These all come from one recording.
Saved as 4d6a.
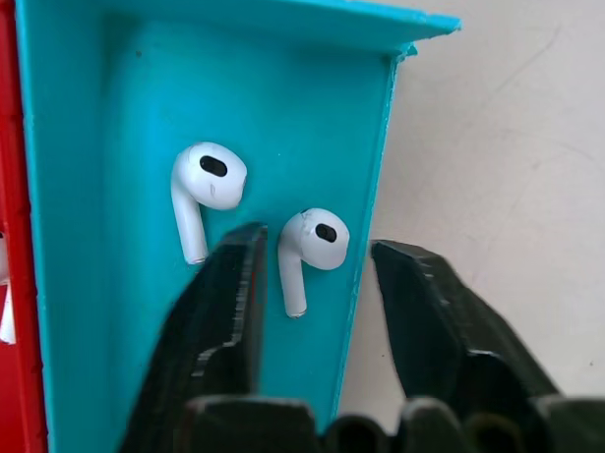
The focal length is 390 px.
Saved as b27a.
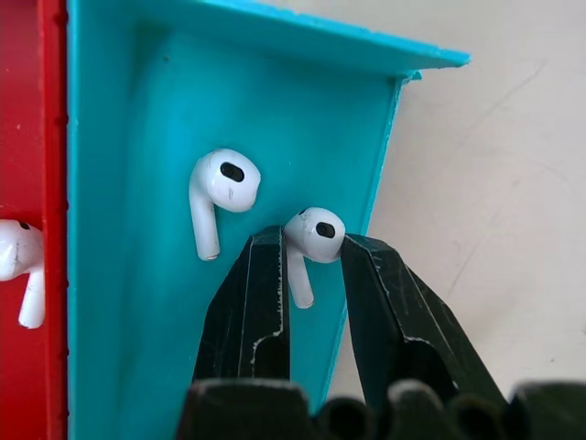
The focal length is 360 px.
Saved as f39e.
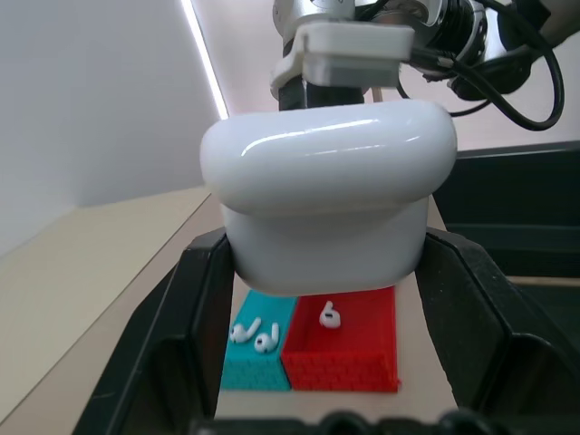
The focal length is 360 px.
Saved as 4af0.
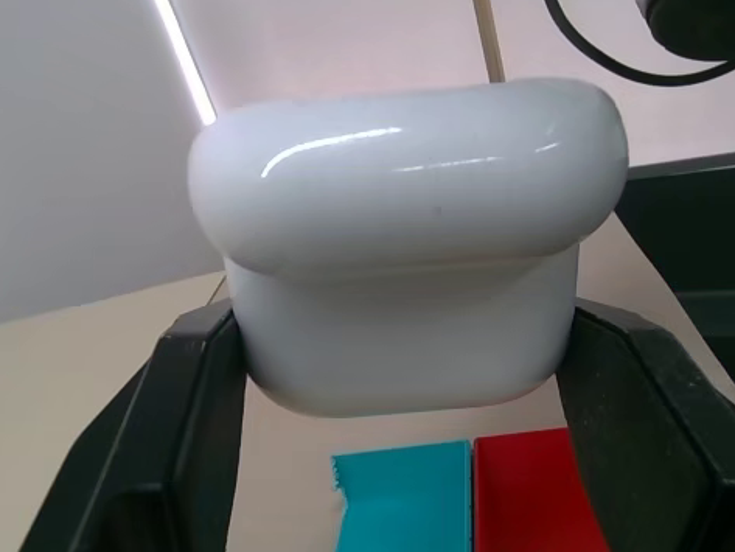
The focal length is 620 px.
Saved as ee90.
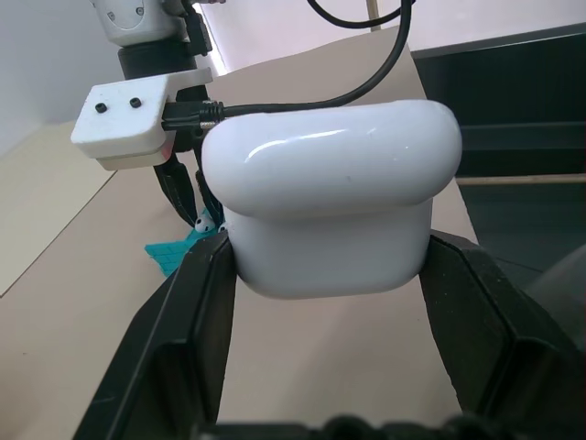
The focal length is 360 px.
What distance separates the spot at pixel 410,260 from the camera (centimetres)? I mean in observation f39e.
9 cm
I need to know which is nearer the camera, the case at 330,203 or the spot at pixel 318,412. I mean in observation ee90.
The case at 330,203
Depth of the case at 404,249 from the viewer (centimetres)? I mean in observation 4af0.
7 cm
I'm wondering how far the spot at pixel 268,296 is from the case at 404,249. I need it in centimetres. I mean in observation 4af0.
2 cm
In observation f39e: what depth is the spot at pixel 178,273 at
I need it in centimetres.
7 cm
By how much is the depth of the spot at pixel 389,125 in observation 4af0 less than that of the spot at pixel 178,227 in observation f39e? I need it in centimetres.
50 cm
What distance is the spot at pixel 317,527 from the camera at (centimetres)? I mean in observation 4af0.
31 cm
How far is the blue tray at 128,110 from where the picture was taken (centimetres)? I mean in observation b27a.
10 cm
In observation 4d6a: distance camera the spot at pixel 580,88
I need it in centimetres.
12 cm
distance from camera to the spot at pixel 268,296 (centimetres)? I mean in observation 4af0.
8 cm
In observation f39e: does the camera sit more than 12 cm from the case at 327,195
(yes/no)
No
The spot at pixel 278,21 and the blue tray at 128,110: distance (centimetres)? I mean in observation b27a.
5 cm
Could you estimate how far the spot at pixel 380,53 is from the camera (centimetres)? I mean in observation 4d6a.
10 cm
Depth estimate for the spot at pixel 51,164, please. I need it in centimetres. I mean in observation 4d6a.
8 cm
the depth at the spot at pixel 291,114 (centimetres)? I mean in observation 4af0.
7 cm
